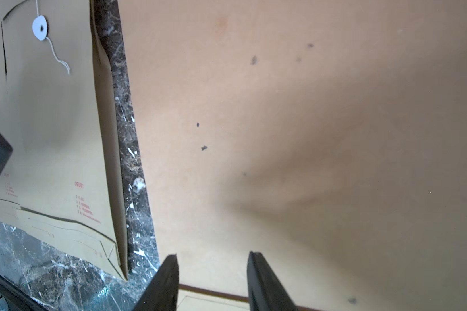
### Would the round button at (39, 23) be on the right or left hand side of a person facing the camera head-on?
right

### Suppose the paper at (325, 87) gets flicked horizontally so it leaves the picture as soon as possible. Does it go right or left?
right

